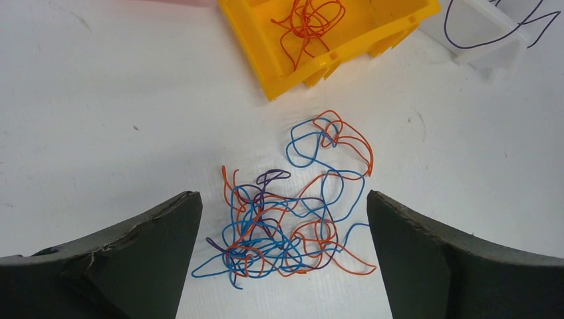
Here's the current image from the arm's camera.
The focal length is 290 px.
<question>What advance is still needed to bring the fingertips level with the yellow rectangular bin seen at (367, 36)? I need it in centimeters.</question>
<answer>about 16.7 cm</answer>
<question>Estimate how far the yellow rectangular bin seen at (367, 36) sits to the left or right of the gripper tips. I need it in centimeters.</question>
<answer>right 7.3 cm</answer>
